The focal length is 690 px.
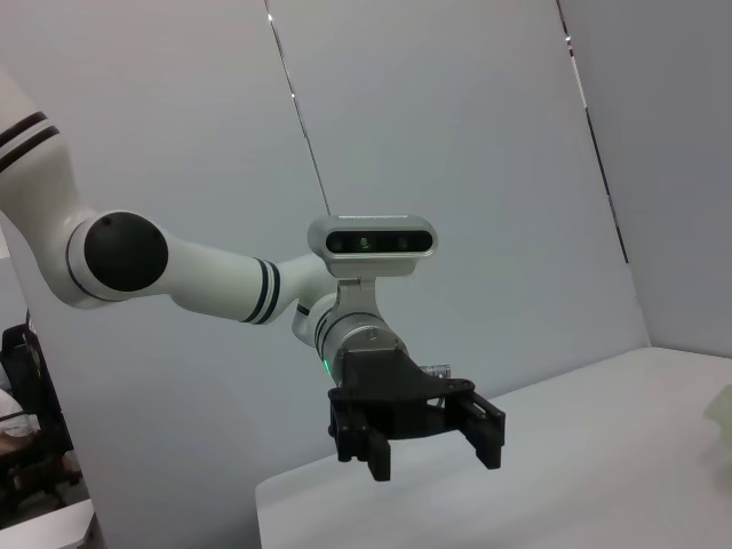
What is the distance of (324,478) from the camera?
0.852 metres

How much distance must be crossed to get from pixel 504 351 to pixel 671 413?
0.286m

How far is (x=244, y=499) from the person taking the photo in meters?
0.931

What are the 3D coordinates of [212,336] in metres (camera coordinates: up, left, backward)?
(-0.081, 0.215, -0.923)

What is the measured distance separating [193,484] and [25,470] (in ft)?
6.402

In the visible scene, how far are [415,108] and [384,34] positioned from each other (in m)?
0.107

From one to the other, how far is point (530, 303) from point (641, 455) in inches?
14.46

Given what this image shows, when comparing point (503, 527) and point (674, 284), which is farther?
point (674, 284)

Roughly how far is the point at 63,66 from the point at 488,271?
24.42 inches

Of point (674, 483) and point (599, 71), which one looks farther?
point (599, 71)

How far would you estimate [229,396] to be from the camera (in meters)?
0.928

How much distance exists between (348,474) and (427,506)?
0.185 meters

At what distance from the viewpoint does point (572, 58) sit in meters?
0.997

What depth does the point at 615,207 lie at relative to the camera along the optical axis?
100.5 centimetres

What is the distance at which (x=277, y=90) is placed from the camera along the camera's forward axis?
0.931 m

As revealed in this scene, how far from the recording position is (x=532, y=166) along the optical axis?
99.3 cm

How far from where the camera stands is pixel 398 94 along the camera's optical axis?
0.958 m

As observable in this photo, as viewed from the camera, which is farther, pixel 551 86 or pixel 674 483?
pixel 551 86

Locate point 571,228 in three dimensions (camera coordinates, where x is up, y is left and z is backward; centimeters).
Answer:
(6.9, -28.6, -100.6)

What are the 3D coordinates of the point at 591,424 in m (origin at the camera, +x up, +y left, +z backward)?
(-0.166, -0.242, -0.775)

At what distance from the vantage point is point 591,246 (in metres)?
1.012
